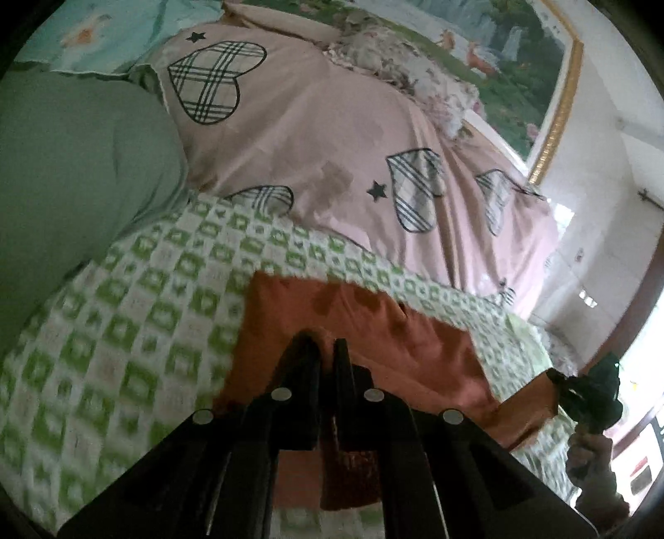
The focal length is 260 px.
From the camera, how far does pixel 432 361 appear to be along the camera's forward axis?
423mm

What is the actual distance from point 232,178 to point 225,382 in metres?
0.38

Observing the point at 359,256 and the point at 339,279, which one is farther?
the point at 359,256

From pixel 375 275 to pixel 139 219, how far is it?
473 millimetres

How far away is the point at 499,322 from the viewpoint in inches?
26.76

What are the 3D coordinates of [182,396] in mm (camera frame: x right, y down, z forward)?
(-139, 115, 201)

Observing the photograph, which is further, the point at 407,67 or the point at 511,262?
the point at 511,262

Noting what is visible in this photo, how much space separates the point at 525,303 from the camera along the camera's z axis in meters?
0.81

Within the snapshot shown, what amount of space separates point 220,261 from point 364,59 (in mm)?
520

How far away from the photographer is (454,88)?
482 mm

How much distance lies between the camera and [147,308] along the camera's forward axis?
0.25 m

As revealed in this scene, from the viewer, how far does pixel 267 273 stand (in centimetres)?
36.9

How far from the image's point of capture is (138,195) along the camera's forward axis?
29.4 cm

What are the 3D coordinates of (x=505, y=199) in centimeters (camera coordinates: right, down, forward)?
(54.7, -24.4, 61.8)

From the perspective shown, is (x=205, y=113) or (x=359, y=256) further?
(x=359, y=256)

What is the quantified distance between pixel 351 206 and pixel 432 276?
310mm

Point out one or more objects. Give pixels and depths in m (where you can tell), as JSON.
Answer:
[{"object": "green-checked blanket", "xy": [137, 315], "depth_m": 0.235}, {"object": "grey-green pillow", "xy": [71, 182]}, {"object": "little sweater", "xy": [361, 332], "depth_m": 0.395}]

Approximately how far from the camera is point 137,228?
0.32 meters
